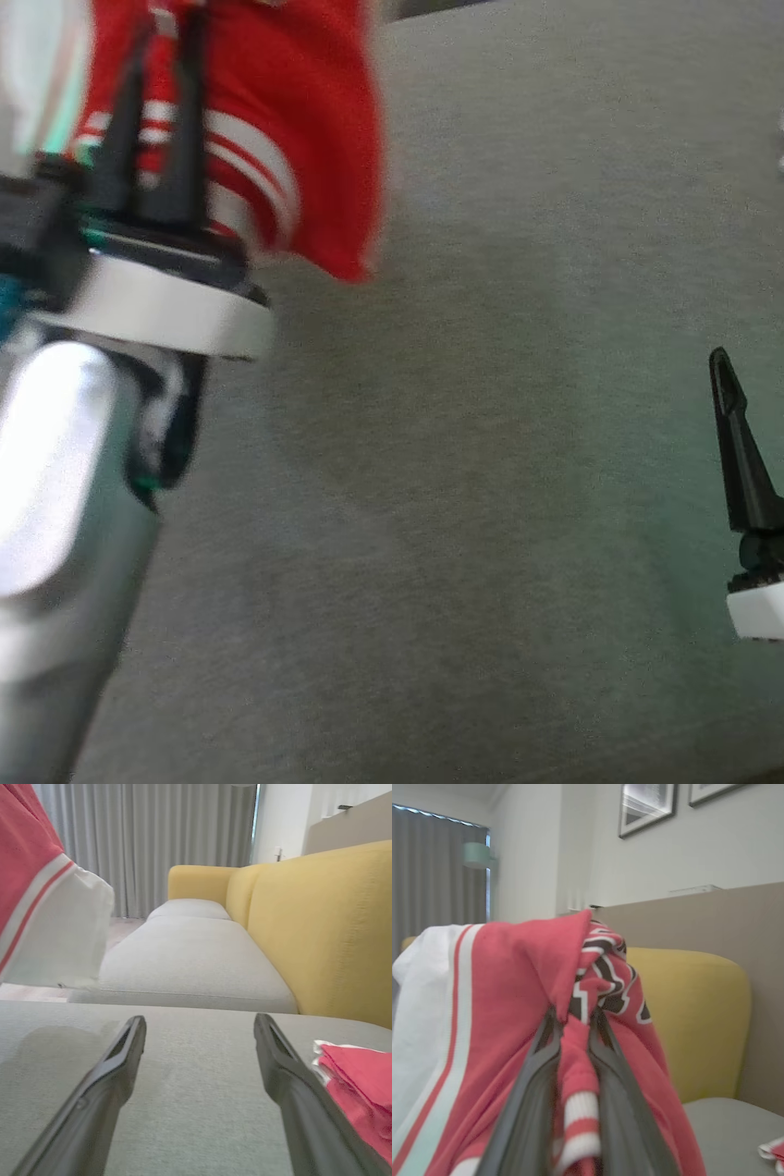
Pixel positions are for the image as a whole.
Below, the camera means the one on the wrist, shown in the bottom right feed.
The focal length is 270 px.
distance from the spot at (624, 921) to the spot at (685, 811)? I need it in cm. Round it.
It comes to 59 cm.
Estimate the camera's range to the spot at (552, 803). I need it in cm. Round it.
That's 189 cm.
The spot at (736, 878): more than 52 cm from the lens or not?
Yes
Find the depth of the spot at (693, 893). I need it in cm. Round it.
Depth: 106 cm.
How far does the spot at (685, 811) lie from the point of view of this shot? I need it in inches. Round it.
Roughly 51 in.
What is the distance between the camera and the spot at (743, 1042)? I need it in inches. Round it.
Looks like 31 in.
